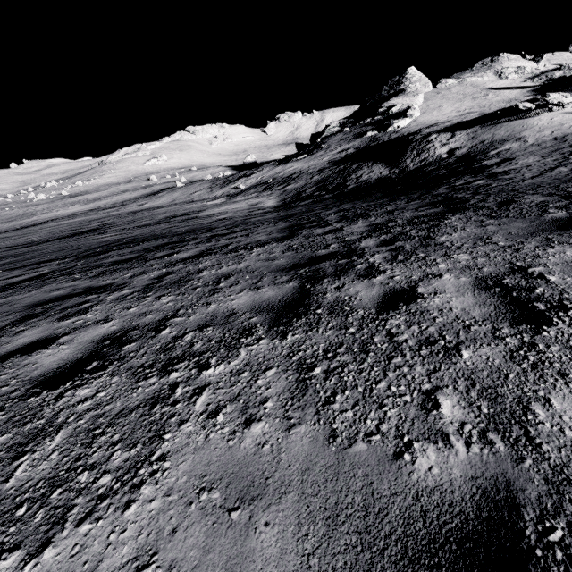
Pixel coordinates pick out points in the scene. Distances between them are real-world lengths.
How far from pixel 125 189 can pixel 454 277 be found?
3295 inches

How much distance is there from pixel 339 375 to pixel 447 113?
57.6 meters

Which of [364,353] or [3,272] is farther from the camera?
[3,272]

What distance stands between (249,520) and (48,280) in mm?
7255

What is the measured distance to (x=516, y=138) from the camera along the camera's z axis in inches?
787

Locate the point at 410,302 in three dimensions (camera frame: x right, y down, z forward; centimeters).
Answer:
(128, 17, 294)

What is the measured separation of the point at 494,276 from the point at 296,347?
2419mm

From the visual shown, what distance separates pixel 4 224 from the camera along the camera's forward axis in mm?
44938

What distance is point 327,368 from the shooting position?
219cm

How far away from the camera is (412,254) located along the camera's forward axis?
429 cm

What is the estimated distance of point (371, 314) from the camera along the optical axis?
9.32 feet

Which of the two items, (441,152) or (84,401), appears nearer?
(84,401)

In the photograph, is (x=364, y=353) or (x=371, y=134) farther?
(x=371, y=134)

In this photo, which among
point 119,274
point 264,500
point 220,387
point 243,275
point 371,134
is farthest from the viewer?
point 371,134

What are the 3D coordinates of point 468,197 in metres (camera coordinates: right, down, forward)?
(5.37, -2.61, 8.41)

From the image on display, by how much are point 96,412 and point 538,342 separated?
3297 millimetres

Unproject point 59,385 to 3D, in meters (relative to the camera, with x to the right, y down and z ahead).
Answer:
(-1.96, 0.86, 2.48)

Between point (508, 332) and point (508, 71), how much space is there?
85859 mm

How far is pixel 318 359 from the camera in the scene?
7.57 ft

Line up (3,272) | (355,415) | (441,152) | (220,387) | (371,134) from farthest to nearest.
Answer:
(371,134), (441,152), (3,272), (220,387), (355,415)

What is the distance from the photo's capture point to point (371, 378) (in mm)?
2023

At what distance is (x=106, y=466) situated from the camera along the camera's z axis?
167 cm

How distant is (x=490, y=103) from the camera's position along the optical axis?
156 feet
